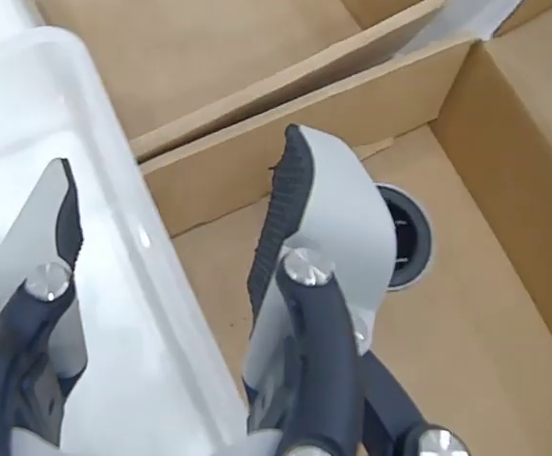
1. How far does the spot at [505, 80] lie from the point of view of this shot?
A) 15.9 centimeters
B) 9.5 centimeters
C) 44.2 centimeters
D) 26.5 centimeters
D
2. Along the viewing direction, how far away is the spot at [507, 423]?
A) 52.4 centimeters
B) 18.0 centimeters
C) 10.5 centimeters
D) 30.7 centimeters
D
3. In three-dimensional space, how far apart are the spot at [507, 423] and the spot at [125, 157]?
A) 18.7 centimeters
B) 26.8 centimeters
B
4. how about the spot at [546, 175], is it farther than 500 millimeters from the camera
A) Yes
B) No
B
